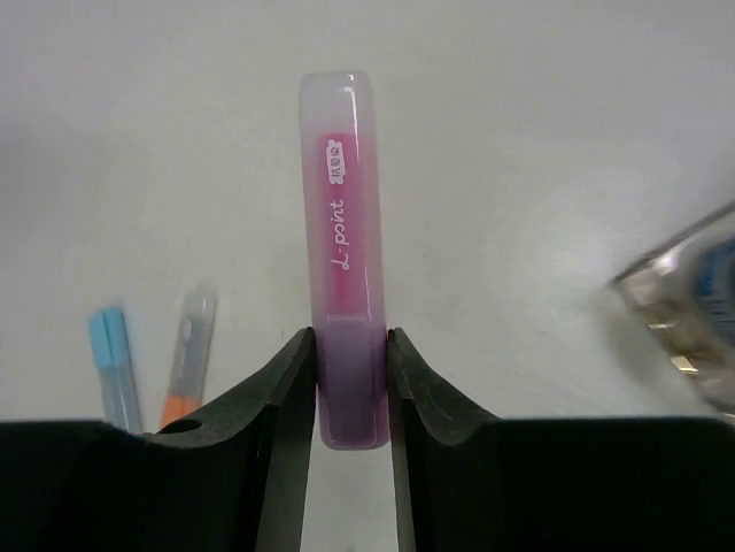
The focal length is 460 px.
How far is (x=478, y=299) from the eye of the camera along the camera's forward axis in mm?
272

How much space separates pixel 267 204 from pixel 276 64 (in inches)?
4.31

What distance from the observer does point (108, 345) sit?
320 millimetres

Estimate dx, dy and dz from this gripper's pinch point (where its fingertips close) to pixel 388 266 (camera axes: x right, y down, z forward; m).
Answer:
(0.017, -0.028, 0.141)

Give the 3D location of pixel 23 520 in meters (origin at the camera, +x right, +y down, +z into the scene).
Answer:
(-0.023, 0.016, 0.030)

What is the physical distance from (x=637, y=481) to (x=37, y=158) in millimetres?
486

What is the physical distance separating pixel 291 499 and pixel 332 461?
0.199 metres

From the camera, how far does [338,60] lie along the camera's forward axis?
1.068ft

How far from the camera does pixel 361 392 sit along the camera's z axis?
134 mm

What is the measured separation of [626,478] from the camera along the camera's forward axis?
3.1 cm

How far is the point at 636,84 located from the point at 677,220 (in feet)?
0.283

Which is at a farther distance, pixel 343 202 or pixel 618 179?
pixel 618 179

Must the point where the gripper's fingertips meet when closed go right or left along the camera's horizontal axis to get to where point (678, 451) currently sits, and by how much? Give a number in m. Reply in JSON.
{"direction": "right", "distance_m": 0.027}

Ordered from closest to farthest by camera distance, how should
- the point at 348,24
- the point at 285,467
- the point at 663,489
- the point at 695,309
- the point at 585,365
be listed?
the point at 663,489, the point at 285,467, the point at 695,309, the point at 585,365, the point at 348,24

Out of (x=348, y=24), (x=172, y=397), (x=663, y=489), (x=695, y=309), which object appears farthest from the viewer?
(x=348, y=24)

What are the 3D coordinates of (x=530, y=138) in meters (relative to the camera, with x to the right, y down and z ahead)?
(0.099, -0.087, 0.280)

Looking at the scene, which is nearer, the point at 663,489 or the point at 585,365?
the point at 663,489

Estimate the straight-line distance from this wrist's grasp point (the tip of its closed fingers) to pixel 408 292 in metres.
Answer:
0.138

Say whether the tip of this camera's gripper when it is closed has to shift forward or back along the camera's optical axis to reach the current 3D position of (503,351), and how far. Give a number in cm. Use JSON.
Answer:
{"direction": "forward", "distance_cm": 11.5}

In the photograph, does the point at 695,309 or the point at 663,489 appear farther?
the point at 695,309

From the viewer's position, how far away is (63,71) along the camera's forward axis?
1.308ft

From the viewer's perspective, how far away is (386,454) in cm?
27.1

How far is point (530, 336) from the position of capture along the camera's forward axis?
261mm

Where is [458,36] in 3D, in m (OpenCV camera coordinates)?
(0.060, -0.164, 0.304)

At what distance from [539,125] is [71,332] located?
0.368 metres

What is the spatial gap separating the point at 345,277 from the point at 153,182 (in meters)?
0.281

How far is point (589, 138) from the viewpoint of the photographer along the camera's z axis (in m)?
0.271
